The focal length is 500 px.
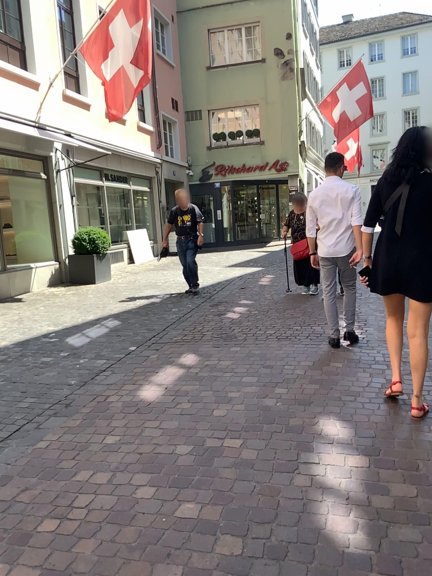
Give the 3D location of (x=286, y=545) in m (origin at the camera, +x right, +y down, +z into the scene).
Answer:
(0.27, 1.00, 1.95)

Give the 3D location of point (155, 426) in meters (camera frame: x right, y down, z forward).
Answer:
(-0.38, 0.87, 3.12)

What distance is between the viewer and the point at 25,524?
2.20 metres

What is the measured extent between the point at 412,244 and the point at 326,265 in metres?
1.72

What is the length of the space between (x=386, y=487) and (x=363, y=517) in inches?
11.1

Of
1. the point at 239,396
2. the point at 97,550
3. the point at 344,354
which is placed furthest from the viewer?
the point at 344,354

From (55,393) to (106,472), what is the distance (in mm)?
1449

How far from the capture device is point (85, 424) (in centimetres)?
324

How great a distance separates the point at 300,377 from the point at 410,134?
6.33ft

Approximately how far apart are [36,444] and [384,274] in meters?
2.33

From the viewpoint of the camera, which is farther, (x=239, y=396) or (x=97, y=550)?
(x=239, y=396)

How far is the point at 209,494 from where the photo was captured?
2.33 m

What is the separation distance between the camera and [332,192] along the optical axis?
4.42m

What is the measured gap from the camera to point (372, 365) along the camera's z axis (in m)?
4.06

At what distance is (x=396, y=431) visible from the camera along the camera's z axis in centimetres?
288

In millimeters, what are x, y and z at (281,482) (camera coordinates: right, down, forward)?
(317, 936, 2400)

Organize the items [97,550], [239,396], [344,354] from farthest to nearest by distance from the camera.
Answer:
[344,354] > [239,396] > [97,550]

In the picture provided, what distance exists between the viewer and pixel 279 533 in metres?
2.02

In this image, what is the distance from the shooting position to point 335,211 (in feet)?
14.5

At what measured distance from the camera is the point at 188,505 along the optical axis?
2.25m

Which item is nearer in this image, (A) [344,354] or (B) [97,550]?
(B) [97,550]

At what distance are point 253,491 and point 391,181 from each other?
189 cm
